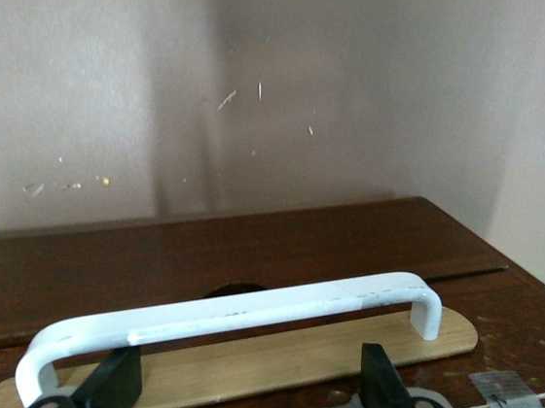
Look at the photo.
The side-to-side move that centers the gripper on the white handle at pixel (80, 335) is 5.9 cm to the left.
